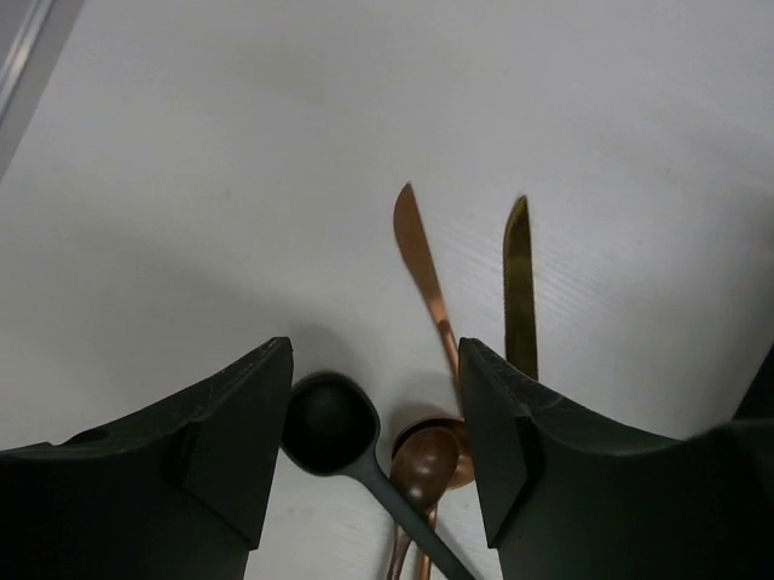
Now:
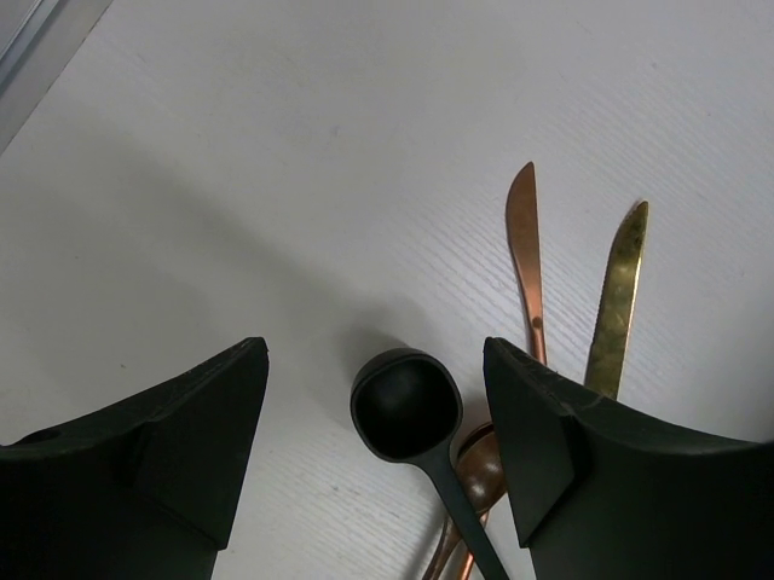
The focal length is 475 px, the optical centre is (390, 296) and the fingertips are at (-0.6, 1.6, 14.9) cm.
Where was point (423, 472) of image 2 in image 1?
[360, 482]
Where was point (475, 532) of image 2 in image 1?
[424, 532]
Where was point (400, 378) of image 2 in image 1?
[319, 399]
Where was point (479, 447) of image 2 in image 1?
[406, 451]
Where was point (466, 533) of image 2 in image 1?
[415, 535]
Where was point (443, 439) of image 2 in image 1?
[365, 450]
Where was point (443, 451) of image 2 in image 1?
[370, 461]
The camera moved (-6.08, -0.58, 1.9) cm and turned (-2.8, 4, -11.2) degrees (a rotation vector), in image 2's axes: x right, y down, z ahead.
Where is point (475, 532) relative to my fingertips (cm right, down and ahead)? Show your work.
Same point in image 1: (424, 532)
Lens distortion: small
With the camera's turn undone = (424, 532) rotated by (2.8, -4, 11.2) degrees = (347, 503)
Parallax in x = 347 - 475 = -128 px
Pixels from centre = 347 - 390 = -43 px
Depth = (focal length * move right - pixels from centre * move ahead) / parallax = (475 * (-6.08) - (-43) * 1.9) / (-128) = (-2888 - (-81.7)) / (-128) = -2806.3 / (-128) = 21.9 cm
Right of the camera = (x - centre x) * depth / focal length = (475 - 390) * 21.9 / 475 = 3.9 cm
Down from the camera = (y - centre y) * depth / focal length = (532 - 296) * 21.9 / 475 = 10.9 cm
Offset = (right, down, depth) - fingertips = (3.9, 10.9, 21.9) - (-0.6, 1.6, 14.9) = (4.5, 9.3, 7.0) cm
Between the fingers? no
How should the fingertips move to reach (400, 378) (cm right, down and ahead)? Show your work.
Same point in image 1: (319, 399)
Lens distortion: small
With the camera's turn undone = (319, 399) rotated by (2.8, -4, 11.2) degrees = (269, 357)
Parallax in x = 269 - 400 = -131 px
Pixels from centre = 269 - 390 = -121 px
Depth = (focal length * move right - pixels from centre * move ahead) / parallax = (475 * (-6.08) - (-121) * 1.9) / (-131) = (-2888 - (-229.9)) / (-131) = -2658.1 / (-131) = 20.3 cm
Right of the camera = (x - centre x) * depth / focal length = (400 - 390) * 20.3 / 475 = 0.4 cm
Down from the camera = (y - centre y) * depth / focal length = (378 - 296) * 20.3 / 475 = 3.5 cm
Offset = (right, down, depth) - fingertips = (0.4, 3.5, 20.3) - (-0.6, 1.6, 14.9) = (1.0, 1.9, 5.4) cm
Between the fingers? no
